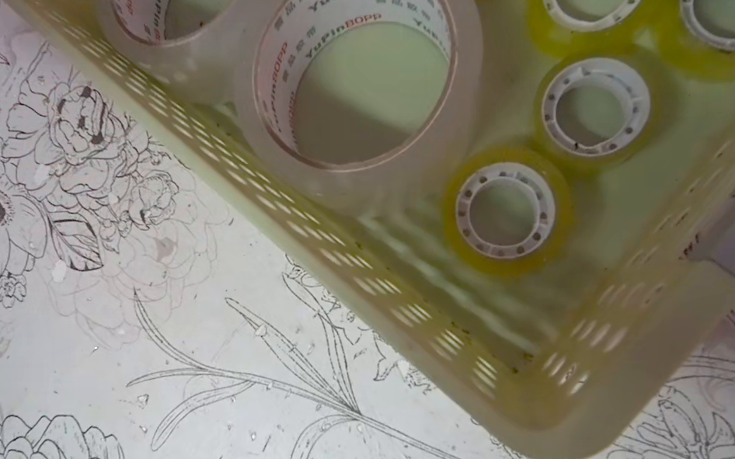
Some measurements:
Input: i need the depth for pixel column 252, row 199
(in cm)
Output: about 17.1 centimetres
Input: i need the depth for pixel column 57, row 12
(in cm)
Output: about 23.4 centimetres
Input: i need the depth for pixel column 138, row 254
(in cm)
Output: about 26.9 centimetres
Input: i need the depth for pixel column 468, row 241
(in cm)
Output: about 21.7 centimetres
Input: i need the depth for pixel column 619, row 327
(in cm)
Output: about 16.1 centimetres
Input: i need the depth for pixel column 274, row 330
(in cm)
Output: about 24.9 centimetres
